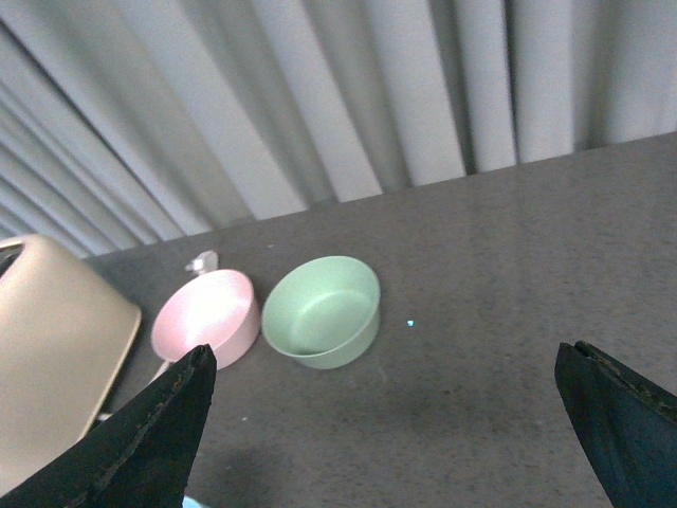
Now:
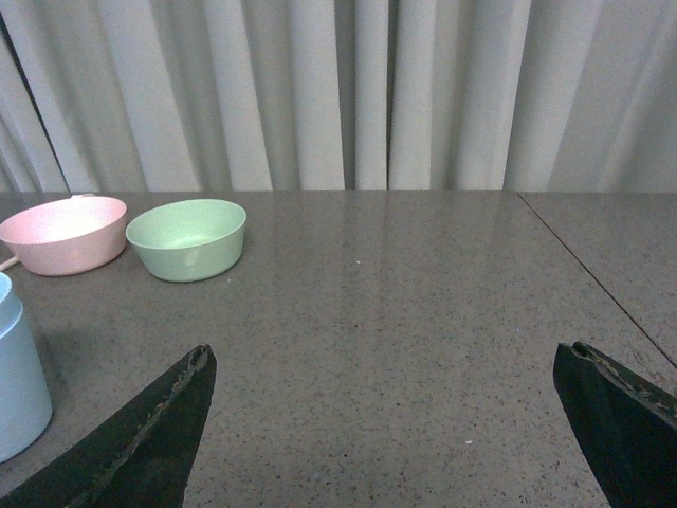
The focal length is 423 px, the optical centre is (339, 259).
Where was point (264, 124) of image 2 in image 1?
[358, 127]
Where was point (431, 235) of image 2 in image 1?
[595, 241]
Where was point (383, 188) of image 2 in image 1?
[512, 163]
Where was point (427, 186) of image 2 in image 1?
[570, 148]
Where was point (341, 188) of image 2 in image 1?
[460, 175]
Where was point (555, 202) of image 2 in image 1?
out of view
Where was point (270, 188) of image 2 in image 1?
[379, 192]
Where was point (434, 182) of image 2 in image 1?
[578, 141]
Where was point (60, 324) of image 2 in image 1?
[238, 439]
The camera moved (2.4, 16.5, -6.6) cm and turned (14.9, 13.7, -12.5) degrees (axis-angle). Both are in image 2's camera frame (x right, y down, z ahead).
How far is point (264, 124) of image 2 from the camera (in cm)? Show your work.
Same point in image 1: (358, 127)
Lens distortion: small
Corrected for the turn = (358, 127) rotated by (-14.9, -13.7, 12.5) degrees = (273, 236)
Disparity in y = 236 - 124 = 112 px
Pixels from centre = 236 - 259 = -23 px
Depth = (focal length × move down - pixels from centre × move ahead) / disparity = (423 × 16.5 - (-23) × (-6.6)) / 112 = (6979.5 - 151.8) / 112 = 6827.7 / 112 = 61.0 cm
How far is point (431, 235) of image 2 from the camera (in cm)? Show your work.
Same point in image 1: (595, 241)
Lens distortion: small
Corrected for the turn = (595, 241) rotated by (-14.9, -13.7, 12.5) degrees = (466, 390)
Disparity in y = 390 - 235 = 155 px
Pixels from centre = 390 - 259 = 131 px
Depth = (focal length × move down - pixels from centre × move ahead) / disparity = (423 × 16.5 - 131 × (-6.6)) / 155 = (6979.5 - (-864.6)) / 155 = 7844.1 / 155 = 50.6 cm
